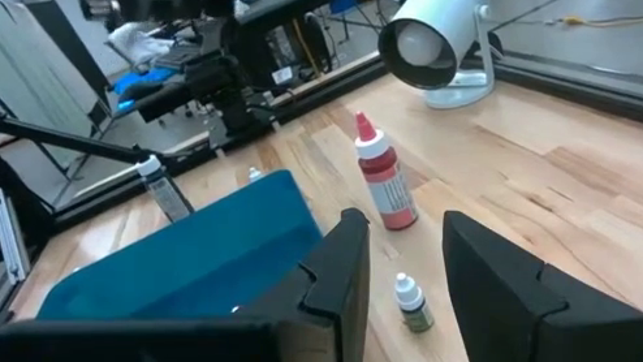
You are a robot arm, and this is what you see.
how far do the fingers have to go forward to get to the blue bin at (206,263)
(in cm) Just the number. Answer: 28.1
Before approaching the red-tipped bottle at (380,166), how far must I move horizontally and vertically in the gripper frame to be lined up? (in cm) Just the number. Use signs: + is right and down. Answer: (0.1, 8.4)
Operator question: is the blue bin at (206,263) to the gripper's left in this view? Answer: yes
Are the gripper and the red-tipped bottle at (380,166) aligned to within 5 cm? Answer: no
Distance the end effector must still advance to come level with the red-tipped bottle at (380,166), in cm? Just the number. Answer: 24.7
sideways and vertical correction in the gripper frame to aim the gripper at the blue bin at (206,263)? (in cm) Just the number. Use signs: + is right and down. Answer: (-18.2, 21.1)
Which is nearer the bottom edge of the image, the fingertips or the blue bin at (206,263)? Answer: the blue bin at (206,263)
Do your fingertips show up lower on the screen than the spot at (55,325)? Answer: no
